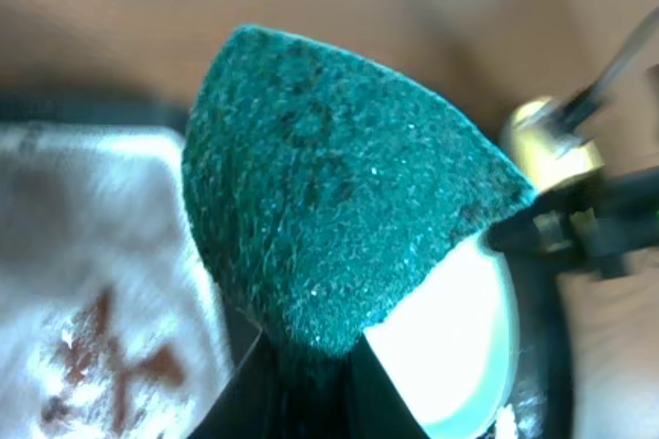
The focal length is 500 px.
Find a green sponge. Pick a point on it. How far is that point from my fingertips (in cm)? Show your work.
Where the fingertips would meet: pixel (304, 355), depth: about 9.5 cm
Green sponge: pixel (345, 176), depth: about 8.4 cm
Forward = object depth - fingertip depth = 8.4 - 9.5 = -1.1 cm
Right of the fingertips: about 0.7 cm
Down from the fingertips: about -3.4 cm
Total distance = sqrt(forward^2 + right^2 + down^2) = sqrt((-1.1)^2 + 0.7^2 + (-3.4)^2) = 3.6 cm
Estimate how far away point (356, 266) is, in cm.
8.2
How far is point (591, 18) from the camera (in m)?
0.85
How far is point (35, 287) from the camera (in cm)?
21.1
